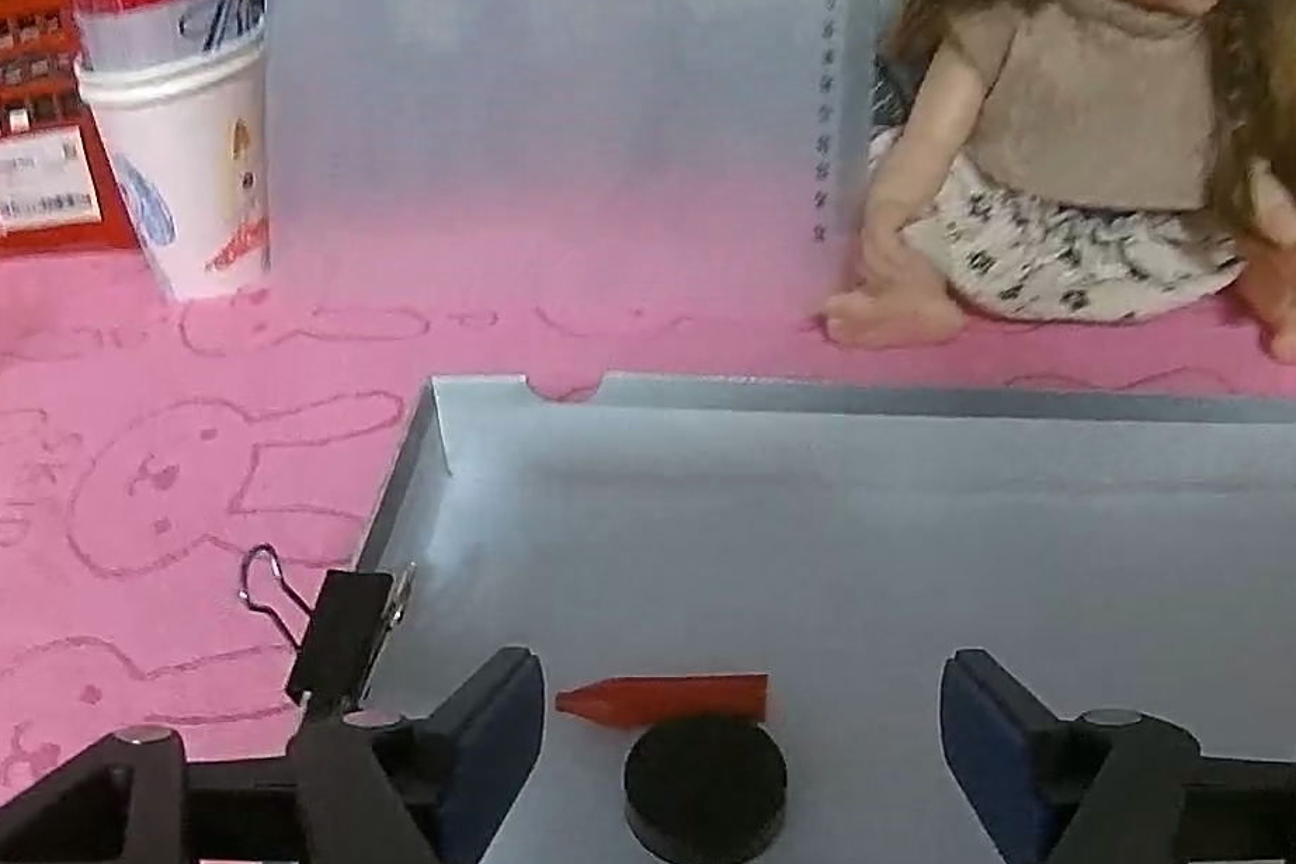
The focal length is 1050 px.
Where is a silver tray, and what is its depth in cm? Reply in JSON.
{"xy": [1241, 573], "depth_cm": 26.9}
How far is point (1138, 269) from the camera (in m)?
0.39
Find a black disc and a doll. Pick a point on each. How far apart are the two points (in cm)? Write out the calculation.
Black disc: pixel (702, 783), depth ≈ 20.3 cm
Doll: pixel (1116, 136), depth ≈ 35.8 cm
Offset in the image plane ≈ 22.7 cm
Depth offset = 35.8 − 20.3 = 15.5 cm
Total distance = √(offset in the image plane² + depth offset²) = √(22.7² + 15.5²) = 27.5 cm
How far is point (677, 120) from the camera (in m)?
0.36
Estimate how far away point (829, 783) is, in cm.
21.6
